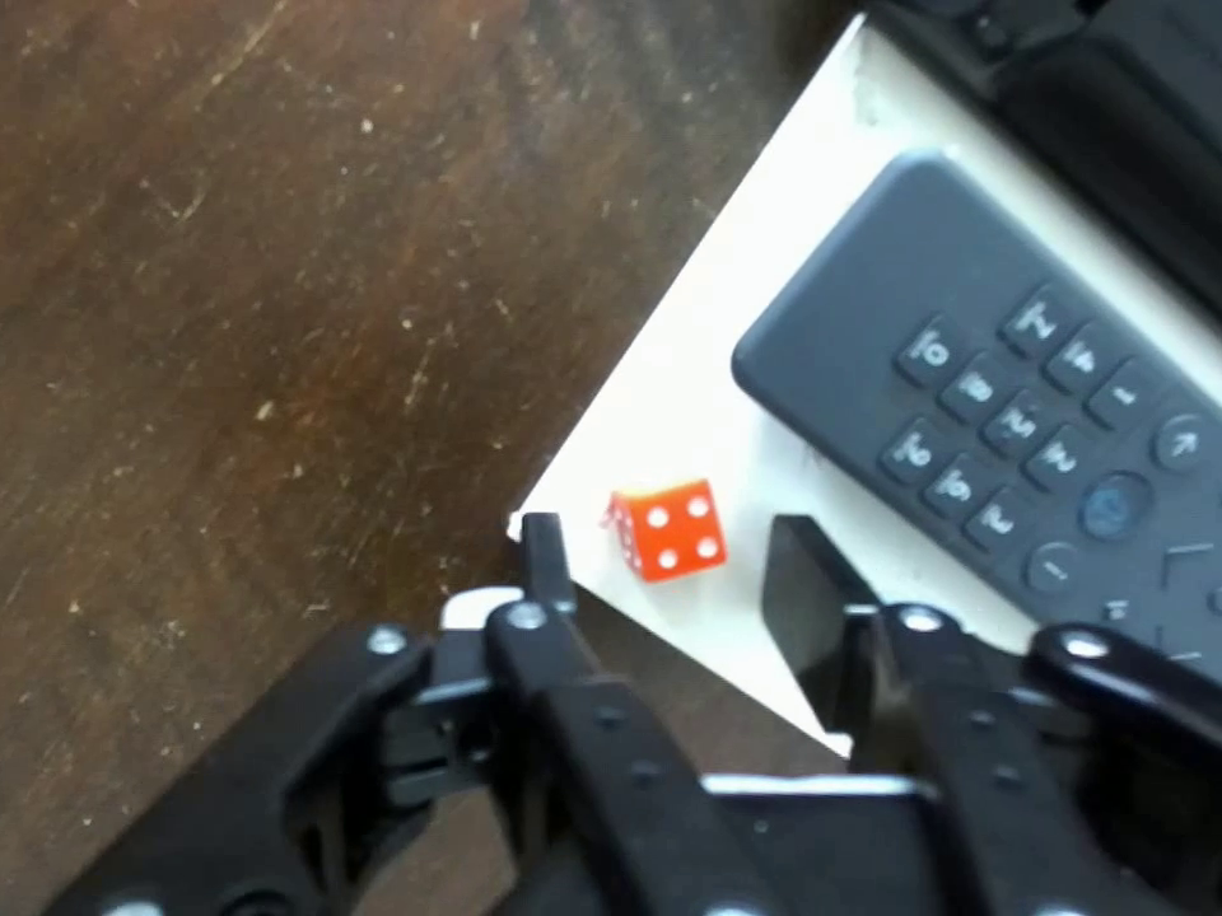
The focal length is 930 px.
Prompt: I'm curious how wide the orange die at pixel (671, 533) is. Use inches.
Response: 0.7 in

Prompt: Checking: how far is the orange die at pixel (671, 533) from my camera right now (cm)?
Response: 15.7 cm

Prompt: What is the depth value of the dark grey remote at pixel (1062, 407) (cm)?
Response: 14.8 cm

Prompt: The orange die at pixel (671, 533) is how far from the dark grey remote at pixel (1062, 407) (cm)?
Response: 6.4 cm

